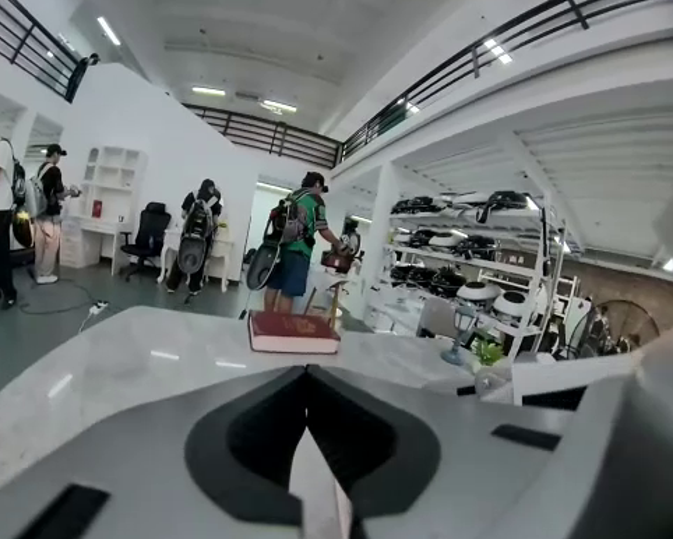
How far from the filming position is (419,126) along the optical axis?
2296 millimetres

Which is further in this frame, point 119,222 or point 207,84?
point 207,84

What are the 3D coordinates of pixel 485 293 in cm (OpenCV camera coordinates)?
(128.1, 21.1, 167.1)

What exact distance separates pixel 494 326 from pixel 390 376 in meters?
1.490

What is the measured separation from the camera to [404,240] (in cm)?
263.4

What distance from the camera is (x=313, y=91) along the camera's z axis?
5.686 m

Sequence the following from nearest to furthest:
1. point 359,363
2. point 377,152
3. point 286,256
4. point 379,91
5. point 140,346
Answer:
point 140,346, point 359,363, point 286,256, point 377,152, point 379,91

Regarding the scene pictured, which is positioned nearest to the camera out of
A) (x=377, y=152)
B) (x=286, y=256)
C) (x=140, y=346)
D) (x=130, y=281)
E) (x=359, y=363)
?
(x=140, y=346)

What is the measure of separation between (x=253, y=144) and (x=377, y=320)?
15.629 ft

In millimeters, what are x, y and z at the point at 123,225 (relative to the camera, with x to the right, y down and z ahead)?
(-3174, -666, 2186)

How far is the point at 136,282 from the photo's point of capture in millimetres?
2150

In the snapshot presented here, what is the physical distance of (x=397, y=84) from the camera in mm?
3996

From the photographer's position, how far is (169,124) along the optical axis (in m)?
2.329

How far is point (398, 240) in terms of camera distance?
2.728 metres

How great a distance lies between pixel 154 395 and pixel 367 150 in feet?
13.257

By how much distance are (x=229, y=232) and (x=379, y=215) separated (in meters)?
2.391

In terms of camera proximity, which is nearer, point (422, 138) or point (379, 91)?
point (422, 138)

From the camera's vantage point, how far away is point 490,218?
1.610 metres

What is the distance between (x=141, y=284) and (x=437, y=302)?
3526 millimetres

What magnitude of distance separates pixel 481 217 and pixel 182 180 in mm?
3948

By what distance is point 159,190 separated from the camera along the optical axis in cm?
253.8

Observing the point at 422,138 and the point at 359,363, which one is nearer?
the point at 359,363

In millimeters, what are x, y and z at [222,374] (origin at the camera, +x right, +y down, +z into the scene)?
(-202, 197, 328)
